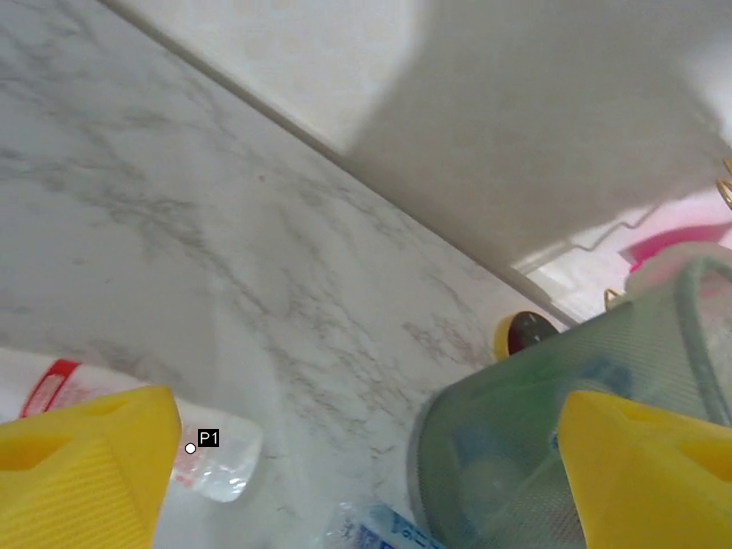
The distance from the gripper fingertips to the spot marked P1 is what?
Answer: 23.6cm
